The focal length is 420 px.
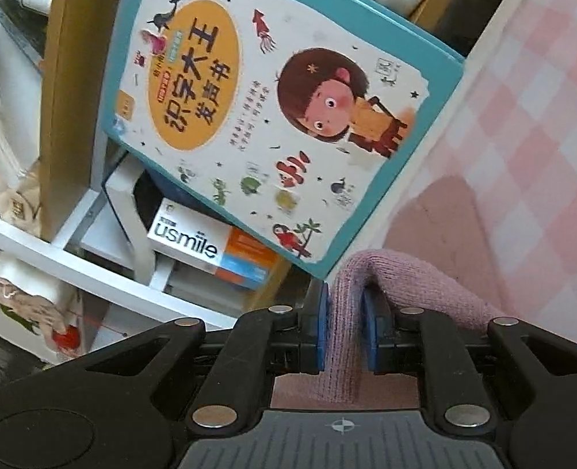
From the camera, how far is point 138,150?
421 mm

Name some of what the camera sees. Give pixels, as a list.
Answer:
- pink knitted garment (412, 283)

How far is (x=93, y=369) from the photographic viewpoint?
7.3 cm

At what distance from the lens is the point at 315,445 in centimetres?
5.4

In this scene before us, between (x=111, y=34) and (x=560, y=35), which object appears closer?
(x=560, y=35)

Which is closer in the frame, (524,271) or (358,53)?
(524,271)

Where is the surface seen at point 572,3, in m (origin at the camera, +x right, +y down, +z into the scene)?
(0.135, -0.109, 0.151)

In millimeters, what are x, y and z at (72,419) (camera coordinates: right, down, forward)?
(-33, 29, 55)

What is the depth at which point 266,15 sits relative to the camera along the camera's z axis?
0.291 m

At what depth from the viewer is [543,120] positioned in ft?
0.526

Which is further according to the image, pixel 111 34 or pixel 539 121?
pixel 111 34

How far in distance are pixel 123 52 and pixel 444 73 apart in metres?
0.291

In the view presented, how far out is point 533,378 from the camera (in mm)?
61

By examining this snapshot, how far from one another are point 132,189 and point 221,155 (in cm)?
15.1

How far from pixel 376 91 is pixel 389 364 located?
24.1 cm

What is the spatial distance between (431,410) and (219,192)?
1.195 feet

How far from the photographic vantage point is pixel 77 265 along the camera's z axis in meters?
0.501

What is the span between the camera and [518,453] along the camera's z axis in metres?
0.046
